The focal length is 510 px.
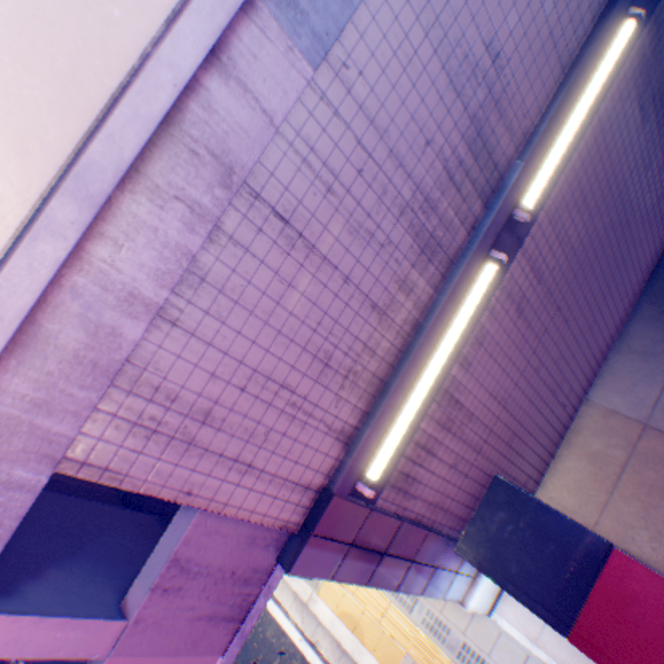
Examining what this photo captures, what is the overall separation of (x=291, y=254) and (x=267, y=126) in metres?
0.78

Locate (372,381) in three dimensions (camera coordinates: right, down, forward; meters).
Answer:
(0.28, 0.36, 4.09)

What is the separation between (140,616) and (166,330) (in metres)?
1.93

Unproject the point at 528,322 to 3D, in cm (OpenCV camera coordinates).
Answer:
(199, -14, 567)

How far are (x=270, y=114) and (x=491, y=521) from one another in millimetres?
4725

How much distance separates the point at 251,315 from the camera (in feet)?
9.86

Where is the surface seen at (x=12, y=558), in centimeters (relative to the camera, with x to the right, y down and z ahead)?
(-192, 134, 304)

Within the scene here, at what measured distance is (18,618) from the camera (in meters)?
2.72

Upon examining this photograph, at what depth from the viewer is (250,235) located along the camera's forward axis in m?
2.78

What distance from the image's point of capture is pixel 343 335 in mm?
3655

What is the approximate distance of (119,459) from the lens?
272 cm

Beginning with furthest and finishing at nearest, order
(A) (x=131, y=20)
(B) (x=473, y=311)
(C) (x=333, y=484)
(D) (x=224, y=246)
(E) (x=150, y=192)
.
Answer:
(B) (x=473, y=311) > (C) (x=333, y=484) > (D) (x=224, y=246) > (E) (x=150, y=192) > (A) (x=131, y=20)

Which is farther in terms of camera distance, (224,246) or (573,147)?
(573,147)

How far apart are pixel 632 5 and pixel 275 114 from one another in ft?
14.0

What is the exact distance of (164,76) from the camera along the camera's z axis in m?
2.04

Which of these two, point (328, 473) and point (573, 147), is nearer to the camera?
point (328, 473)

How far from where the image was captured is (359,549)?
4606 mm

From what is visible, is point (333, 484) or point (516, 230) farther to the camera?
point (516, 230)

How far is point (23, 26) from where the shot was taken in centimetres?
169

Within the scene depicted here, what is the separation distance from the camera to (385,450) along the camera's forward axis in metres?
4.44

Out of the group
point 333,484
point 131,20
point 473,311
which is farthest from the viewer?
point 473,311

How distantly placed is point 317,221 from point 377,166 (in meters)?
0.58

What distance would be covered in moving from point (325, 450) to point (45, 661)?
11.2 meters
